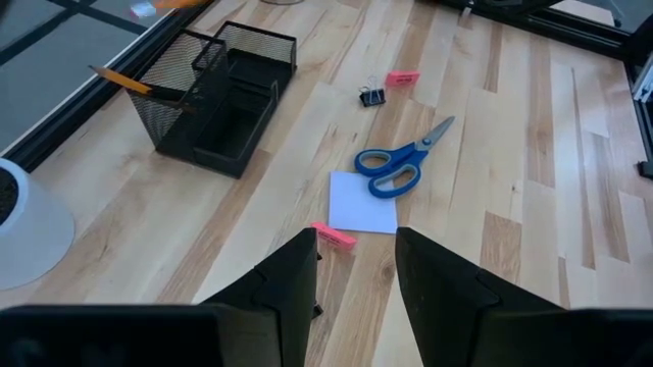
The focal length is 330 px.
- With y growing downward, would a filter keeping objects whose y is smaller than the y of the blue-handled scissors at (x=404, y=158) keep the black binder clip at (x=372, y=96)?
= yes
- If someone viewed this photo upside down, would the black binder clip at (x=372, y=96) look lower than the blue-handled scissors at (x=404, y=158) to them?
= yes
